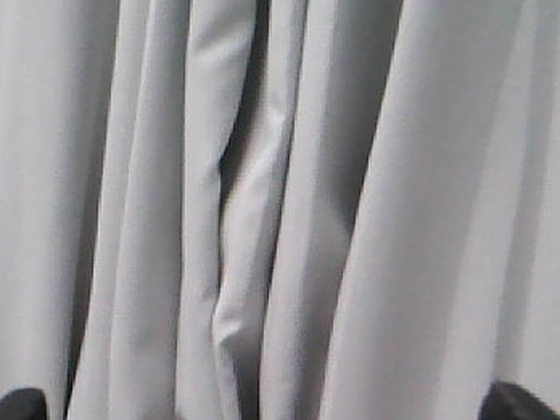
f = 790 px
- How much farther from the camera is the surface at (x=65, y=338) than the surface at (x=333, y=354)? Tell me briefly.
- Estimated 0.124 m.
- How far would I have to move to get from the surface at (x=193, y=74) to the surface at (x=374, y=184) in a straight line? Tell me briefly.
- It's about 0.163 m.
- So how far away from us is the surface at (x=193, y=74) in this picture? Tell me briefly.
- Depth: 0.601 m.
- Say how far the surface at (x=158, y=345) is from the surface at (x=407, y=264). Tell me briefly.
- Around 0.217 m.
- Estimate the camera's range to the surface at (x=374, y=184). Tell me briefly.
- It's about 0.556 m away.
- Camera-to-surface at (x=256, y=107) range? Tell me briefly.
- 0.603 m, roughly.
